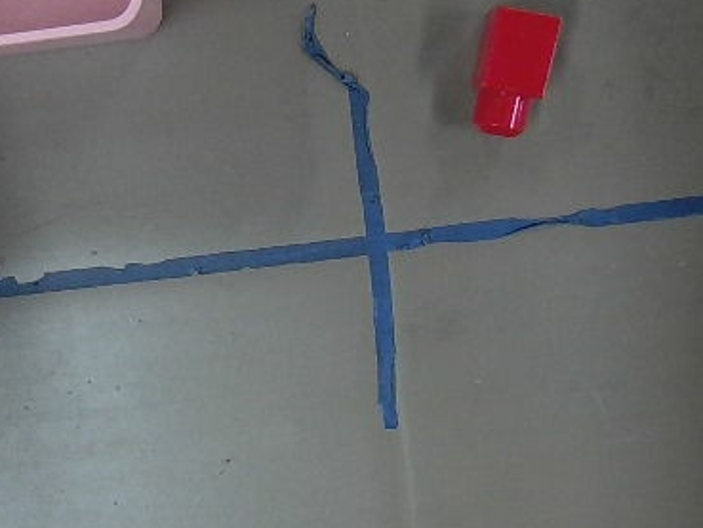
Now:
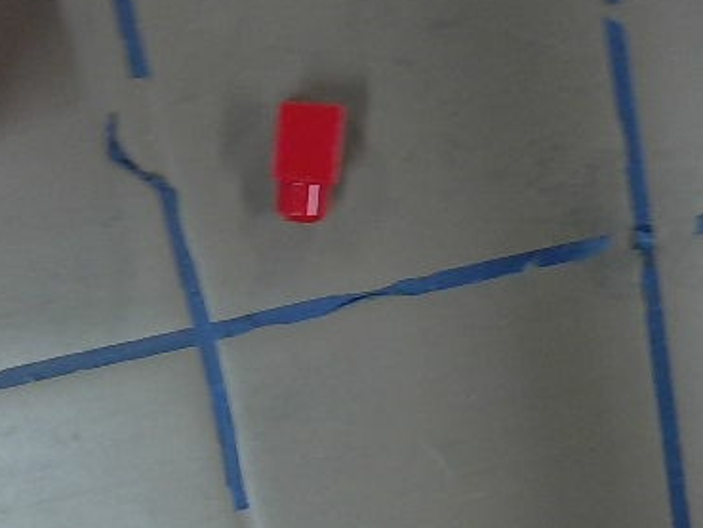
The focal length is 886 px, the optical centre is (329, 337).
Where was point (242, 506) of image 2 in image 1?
[392, 424]
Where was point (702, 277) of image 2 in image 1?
out of view
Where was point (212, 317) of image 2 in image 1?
[387, 227]
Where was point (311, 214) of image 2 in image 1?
[512, 127]
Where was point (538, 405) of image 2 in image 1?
[702, 351]
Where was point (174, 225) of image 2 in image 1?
[361, 128]
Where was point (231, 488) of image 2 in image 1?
[382, 406]
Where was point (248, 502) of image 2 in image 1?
[398, 421]
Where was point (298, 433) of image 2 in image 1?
[456, 356]
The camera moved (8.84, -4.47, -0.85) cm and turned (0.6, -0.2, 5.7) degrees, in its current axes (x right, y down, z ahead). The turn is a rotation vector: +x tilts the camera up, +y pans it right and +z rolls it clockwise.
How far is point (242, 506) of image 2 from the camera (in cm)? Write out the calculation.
In image 1: (392, 424)
Lens distortion: small
Corrected for the turn = (392, 424) rotated by (-0.6, 0.2, -5.7) degrees = (404, 427)
Shift in x = 404 - 242 = 162 px
Pixels from centre = 404 - 329 = 75 px
Depth = (focal length × move right - pixels from centre × move ahead) / shift = (886 × 8.84 - 75 × (-0.85)) / 162 = (7832.24 - (-63.75)) / 162 = 7895.99 / 162 = 48.7 cm
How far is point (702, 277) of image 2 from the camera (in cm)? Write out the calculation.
In image 1: out of view, so can't triangulate
Depth by eye ≈ 47.3 cm
